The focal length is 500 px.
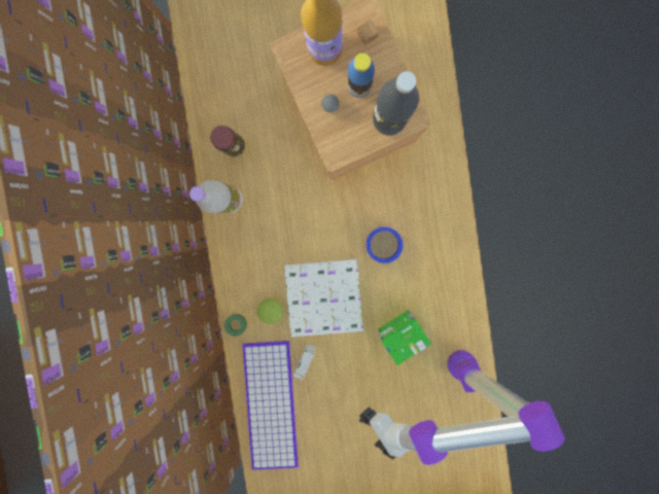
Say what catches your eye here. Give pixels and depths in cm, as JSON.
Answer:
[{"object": "block", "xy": [368, 32], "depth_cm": 106.3}, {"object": "box", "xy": [305, 361], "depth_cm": 129.6}]

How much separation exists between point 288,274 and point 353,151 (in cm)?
39.9

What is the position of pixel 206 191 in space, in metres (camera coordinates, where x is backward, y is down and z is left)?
(-1.088, -0.121, 0.270)

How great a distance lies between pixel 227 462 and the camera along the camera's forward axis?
174.0 centimetres

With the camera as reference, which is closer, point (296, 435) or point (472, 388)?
point (472, 388)

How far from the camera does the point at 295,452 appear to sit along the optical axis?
4.531 feet

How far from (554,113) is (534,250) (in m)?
0.595

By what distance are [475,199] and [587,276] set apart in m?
0.597

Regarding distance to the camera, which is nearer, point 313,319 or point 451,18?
point 313,319

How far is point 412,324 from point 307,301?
0.294 meters

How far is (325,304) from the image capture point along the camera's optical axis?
133.7 centimetres

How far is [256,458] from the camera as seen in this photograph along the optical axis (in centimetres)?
138.2

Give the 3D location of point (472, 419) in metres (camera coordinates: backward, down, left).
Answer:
(-1.375, 0.478, -0.395)

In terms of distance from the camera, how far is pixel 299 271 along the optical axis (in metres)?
1.334

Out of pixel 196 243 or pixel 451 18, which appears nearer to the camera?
pixel 196 243

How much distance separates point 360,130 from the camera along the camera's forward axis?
1.108 meters

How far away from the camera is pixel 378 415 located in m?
1.143

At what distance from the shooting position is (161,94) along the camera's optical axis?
1618mm
